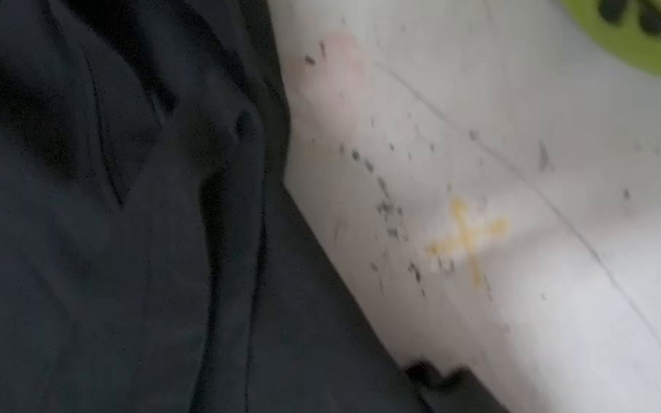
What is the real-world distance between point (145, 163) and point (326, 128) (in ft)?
0.185

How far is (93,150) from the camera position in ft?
0.520

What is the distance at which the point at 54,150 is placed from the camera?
6.31 inches

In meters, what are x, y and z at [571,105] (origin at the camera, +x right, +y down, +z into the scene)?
(0.070, -0.027, 0.143)

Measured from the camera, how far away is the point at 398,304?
15.9cm

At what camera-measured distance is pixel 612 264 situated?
14.1 centimetres

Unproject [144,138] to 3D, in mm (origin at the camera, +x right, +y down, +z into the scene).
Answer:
(-56, -18, 157)

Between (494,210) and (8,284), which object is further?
(8,284)

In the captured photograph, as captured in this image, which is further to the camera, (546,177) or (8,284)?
(8,284)

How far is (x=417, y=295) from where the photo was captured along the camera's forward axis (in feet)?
0.516

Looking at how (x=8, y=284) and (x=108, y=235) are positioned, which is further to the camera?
(x=8, y=284)

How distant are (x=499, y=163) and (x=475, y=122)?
1.4cm

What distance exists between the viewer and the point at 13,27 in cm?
17.0

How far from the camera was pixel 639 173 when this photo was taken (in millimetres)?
138

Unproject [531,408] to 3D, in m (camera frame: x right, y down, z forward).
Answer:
(0.065, 0.061, 0.149)

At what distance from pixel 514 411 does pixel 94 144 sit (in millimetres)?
153

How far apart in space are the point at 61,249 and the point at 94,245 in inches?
0.53

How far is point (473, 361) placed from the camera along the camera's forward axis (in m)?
0.153

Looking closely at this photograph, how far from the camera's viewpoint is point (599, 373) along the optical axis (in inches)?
5.63

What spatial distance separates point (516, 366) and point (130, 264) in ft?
0.398
